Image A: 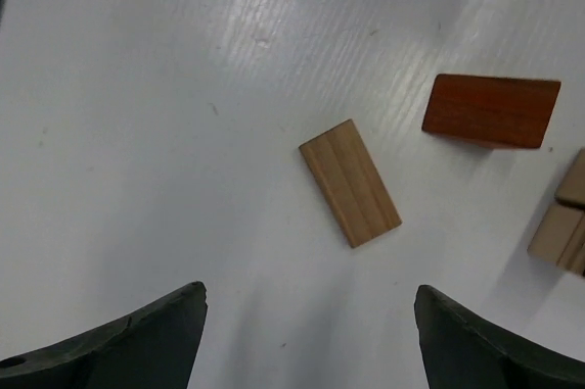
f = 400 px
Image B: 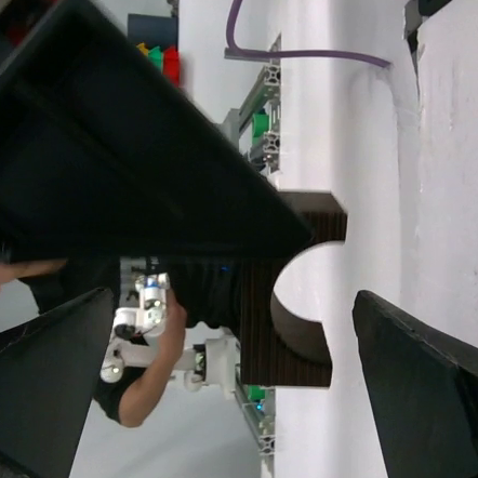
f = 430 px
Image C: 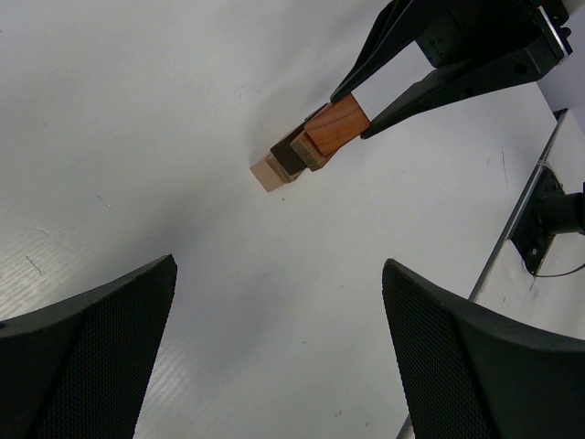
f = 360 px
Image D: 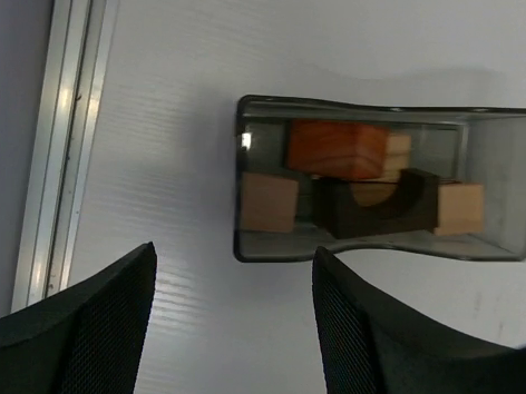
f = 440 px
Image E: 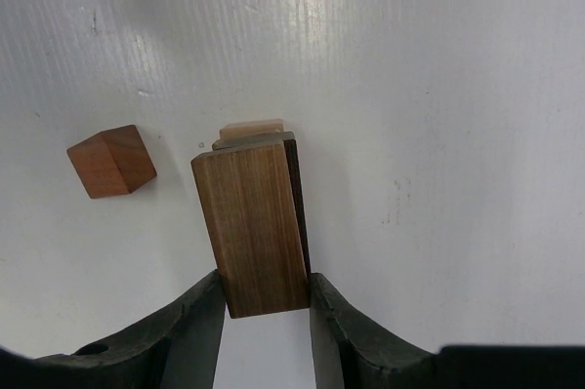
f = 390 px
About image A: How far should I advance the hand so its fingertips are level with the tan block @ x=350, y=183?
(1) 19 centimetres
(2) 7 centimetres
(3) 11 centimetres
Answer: 2
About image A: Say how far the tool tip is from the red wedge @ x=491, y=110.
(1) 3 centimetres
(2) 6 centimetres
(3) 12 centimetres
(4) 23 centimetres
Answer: 3
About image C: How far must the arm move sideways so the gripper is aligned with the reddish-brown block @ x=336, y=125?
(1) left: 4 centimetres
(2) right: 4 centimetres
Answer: 2
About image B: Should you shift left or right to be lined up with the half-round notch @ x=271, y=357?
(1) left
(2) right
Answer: 2
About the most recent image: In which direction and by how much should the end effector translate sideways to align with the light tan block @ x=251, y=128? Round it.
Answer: left: 1 centimetre
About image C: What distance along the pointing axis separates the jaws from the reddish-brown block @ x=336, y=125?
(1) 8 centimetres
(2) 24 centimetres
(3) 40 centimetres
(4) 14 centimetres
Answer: 4
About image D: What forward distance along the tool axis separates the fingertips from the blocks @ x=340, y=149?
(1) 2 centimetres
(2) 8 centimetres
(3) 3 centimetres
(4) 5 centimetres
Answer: 2
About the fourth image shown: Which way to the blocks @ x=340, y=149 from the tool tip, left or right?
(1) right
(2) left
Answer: 1
